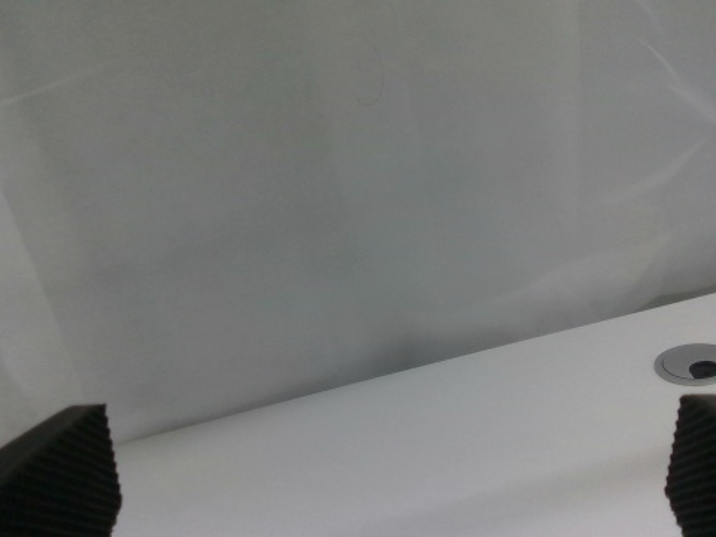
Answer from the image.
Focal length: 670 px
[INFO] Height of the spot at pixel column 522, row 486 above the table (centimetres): 0.0
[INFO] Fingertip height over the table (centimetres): 22.1
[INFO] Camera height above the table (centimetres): 29.0
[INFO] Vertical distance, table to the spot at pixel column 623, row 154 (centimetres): 13.2
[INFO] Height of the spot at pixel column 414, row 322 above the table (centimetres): 3.3
